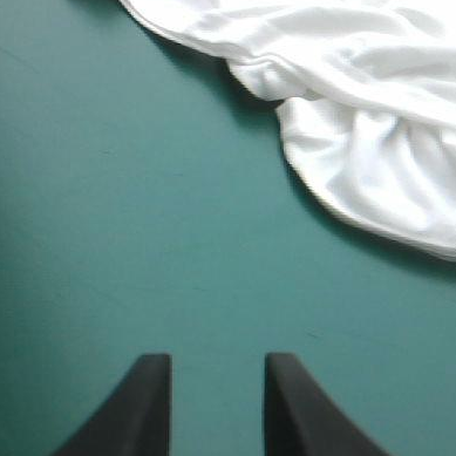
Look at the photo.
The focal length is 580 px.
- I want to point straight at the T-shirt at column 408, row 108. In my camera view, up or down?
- Up.
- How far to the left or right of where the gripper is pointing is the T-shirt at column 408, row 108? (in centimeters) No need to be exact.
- 11 cm right.
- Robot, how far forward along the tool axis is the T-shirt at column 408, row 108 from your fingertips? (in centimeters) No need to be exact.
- 22 cm.
